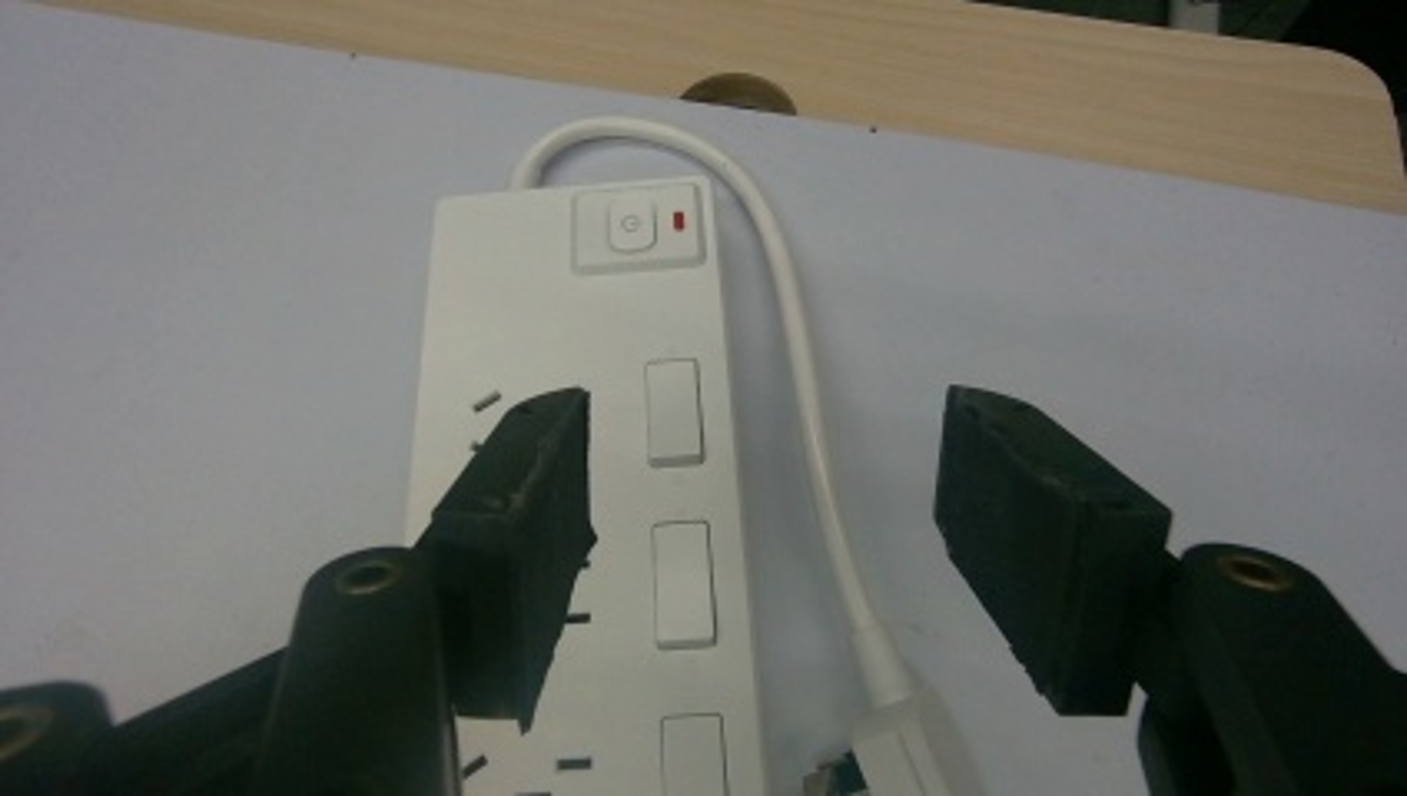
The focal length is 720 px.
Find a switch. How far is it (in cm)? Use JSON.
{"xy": [685, 628], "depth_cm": 16.6}
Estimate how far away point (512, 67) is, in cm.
29.4
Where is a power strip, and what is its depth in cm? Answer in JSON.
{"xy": [572, 303], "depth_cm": 20.2}
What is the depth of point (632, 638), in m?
0.167
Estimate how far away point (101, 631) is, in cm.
19.7
